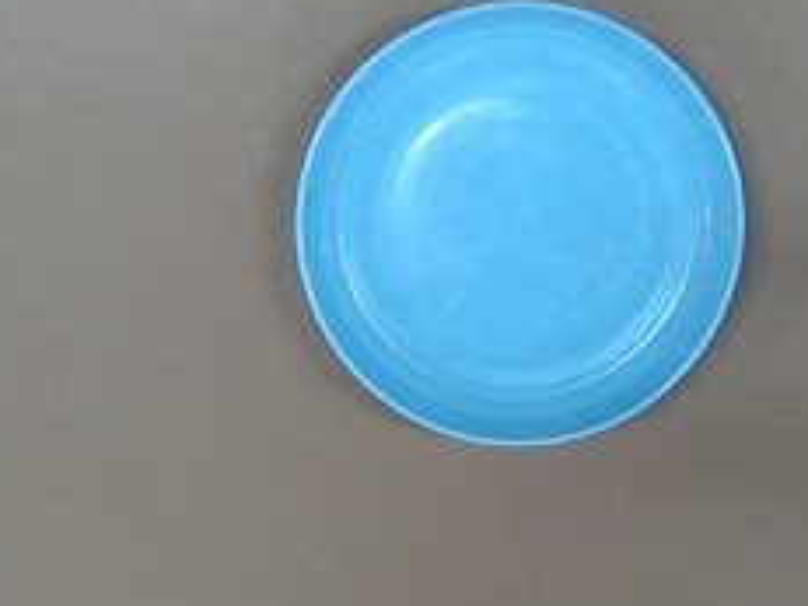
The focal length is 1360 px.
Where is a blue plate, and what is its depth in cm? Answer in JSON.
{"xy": [522, 197], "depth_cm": 62.6}
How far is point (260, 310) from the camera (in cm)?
63.6
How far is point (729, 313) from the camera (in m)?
0.64
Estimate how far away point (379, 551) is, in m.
0.65
